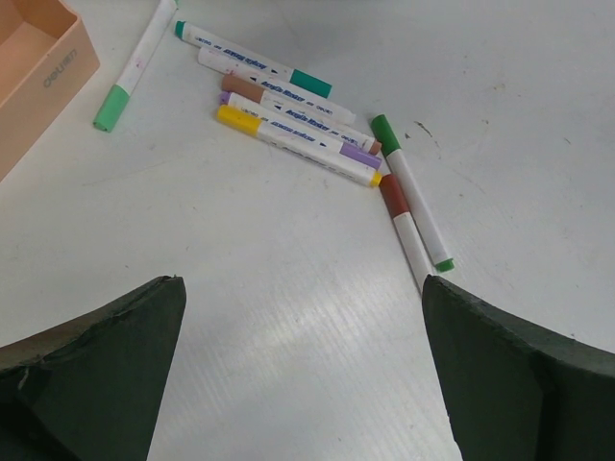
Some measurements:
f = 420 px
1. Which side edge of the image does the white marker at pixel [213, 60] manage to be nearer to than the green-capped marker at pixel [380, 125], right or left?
left
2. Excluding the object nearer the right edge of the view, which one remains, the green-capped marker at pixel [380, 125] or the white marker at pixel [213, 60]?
the white marker
